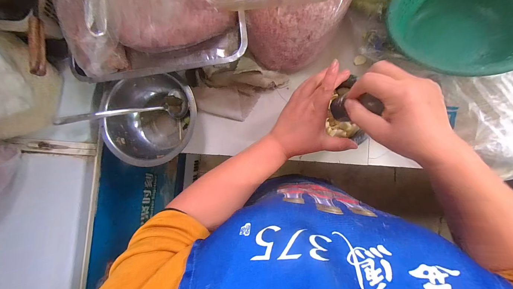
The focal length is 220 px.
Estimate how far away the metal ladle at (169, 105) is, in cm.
53.3
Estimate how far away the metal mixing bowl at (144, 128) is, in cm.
53.5
